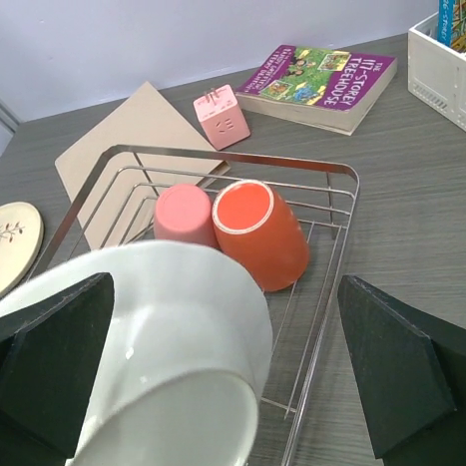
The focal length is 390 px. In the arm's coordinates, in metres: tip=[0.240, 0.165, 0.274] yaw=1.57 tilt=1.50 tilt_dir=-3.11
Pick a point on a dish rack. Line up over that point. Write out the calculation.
Dish rack: pixel (303, 324)
Spot straight below the gripper: (339, 417)
Error right in the image: about -0.022 m
Error up in the image: about 0.090 m
Image right, in the arm's axes = (cos(yaw), sin(yaw)) = (cos(1.57), sin(1.57)) = (0.001, 1.000)
Image up, in the arm's axes = (-sin(yaw), cos(yaw)) = (-1.000, 0.001)
Move = error right * image right + error up * image up = -0.022 * (0.001, 1.000) + 0.090 * (-1.000, 0.001) = (-0.090, -0.022) m
New position = tip + move = (0.240, 0.165) + (-0.090, -0.022) = (0.150, 0.143) m
Length of the move = sqrt((-0.090)^2 + (-0.022)^2) = 0.093 m
Lined up to begin with (within 0.02 m)? 0.093 >= 0.02, so no
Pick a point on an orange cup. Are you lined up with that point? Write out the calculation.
Orange cup: pixel (256, 227)
Spot straight below the gripper: (339, 417)
Error right in the image: about -0.027 m
Error up in the image: about 0.128 m
Image right, in the arm's axes = (cos(yaw), sin(yaw)) = (cos(1.57), sin(1.57)) = (0.001, 1.000)
Image up, in the arm's axes = (-sin(yaw), cos(yaw)) = (-1.000, 0.001)
Move = error right * image right + error up * image up = -0.027 * (0.001, 1.000) + 0.128 * (-1.000, 0.001) = (-0.128, -0.027) m
New position = tip + move = (0.240, 0.165) + (-0.128, -0.027) = (0.112, 0.138) m
Length of the move = sqrt((-0.128)^2 + (-0.027)^2) = 0.131 m
Lined up (within 0.02 m)? 0.131 >= 0.02, so no
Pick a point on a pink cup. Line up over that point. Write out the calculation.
Pink cup: pixel (184, 207)
Spot straight below the gripper: (339, 417)
Error right in the image: about -0.096 m
Error up in the image: about 0.166 m
Image right, in the arm's axes = (cos(yaw), sin(yaw)) = (cos(1.57), sin(1.57)) = (0.001, 1.000)
Image up, in the arm's axes = (-sin(yaw), cos(yaw)) = (-1.000, 0.001)
Move = error right * image right + error up * image up = -0.096 * (0.001, 1.000) + 0.166 * (-1.000, 0.001) = (-0.166, -0.096) m
New position = tip + move = (0.240, 0.165) + (-0.166, -0.096) = (0.074, 0.069) m
Length of the move = sqrt((-0.166)^2 + (-0.096)^2) = 0.192 m
Lined up to begin with (within 0.02 m)? 0.192 >= 0.02, so no
